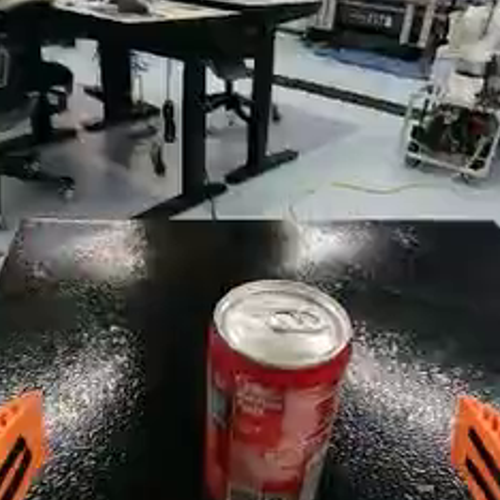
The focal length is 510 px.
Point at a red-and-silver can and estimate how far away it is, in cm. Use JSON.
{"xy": [278, 332], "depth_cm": 20.0}
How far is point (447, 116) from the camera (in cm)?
272.1
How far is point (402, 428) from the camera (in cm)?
29.5
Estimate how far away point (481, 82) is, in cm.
261.0
